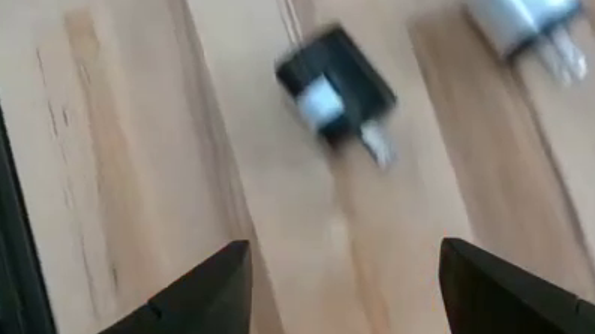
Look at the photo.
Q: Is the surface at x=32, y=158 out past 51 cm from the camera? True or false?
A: false
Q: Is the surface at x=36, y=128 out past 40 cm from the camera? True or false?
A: false
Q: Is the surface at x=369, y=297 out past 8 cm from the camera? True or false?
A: true
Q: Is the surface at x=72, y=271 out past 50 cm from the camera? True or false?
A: false
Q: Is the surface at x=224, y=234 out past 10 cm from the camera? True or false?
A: true
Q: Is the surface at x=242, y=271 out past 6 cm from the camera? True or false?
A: true
